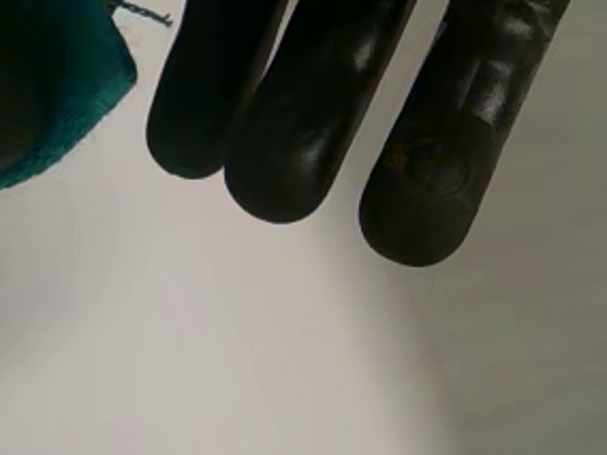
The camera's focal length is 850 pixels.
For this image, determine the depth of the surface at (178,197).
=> 53 cm
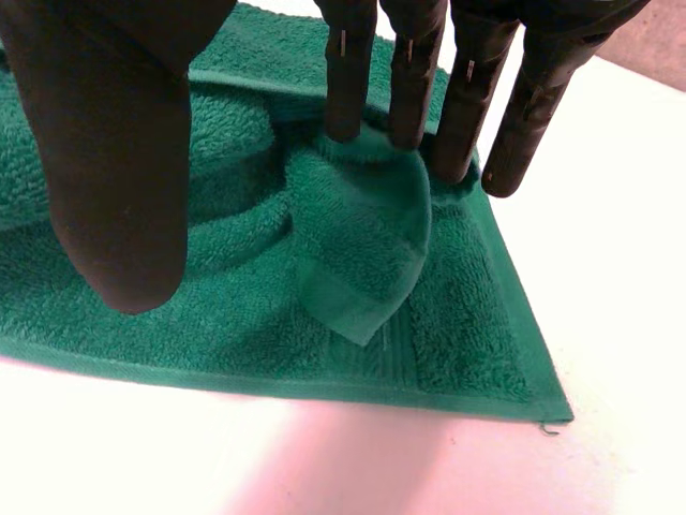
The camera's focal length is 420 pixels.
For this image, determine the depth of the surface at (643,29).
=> 56 cm
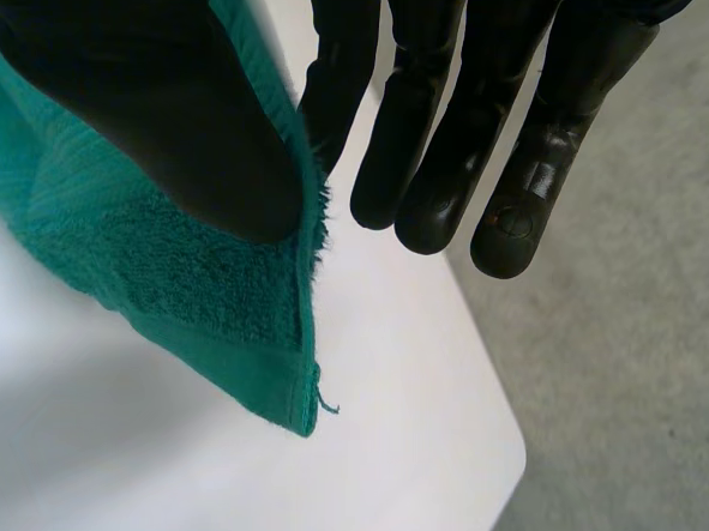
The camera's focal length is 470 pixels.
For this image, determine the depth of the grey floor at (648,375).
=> 65 cm
